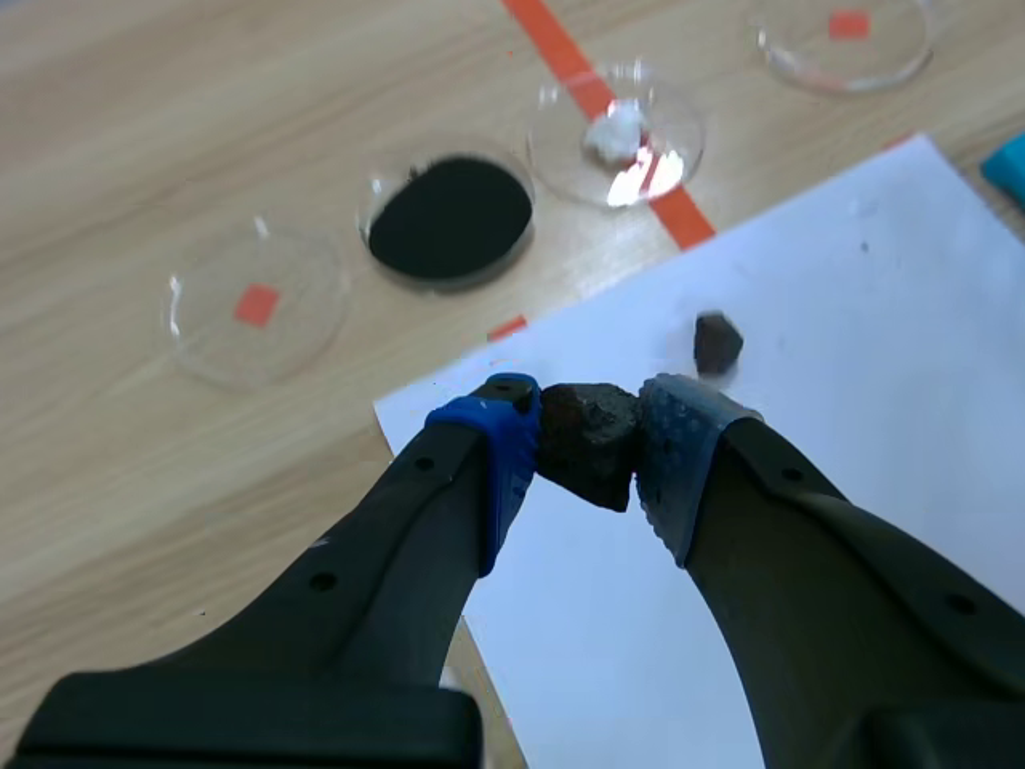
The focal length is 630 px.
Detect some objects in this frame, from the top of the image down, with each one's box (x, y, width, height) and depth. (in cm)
clear petri dish: [754, 0, 181, 93]; 33.3 cm
clear petri dish: [527, 62, 178, 146]; 31.7 cm
clear petri dish: [357, 135, 178, 157]; 31.2 cm
white paper sheet: [376, 138, 649, 631]; 27.7 cm
black powder: [368, 157, 164, 125]; 31.1 cm
clear petri dish: [165, 216, 184, 173]; 30.7 cm
blue object: [426, 373, 115, 204]; 13.1 cm

